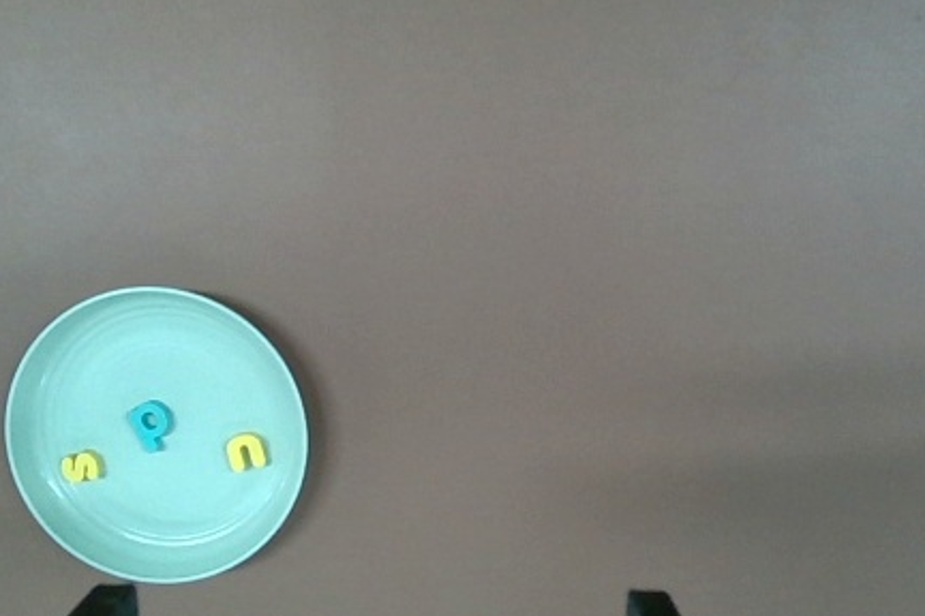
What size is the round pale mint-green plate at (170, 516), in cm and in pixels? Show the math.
Real span ≈ 19.7 cm
Edges: (7, 434), (307, 434)
Span in the image = 307 - 7 = 300 px
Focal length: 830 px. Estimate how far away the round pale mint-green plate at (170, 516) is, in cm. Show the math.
Depth = focal length * real span / span in the image = 830 * 19.7 / 300 = 54.5 cm
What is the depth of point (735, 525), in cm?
56.2
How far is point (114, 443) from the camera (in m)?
0.561
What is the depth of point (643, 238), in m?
0.541
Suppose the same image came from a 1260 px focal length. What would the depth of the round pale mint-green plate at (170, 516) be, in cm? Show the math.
Depth = focal length * real span / span in the image = 1260 * 19.7 / 300 = 82.7 cm
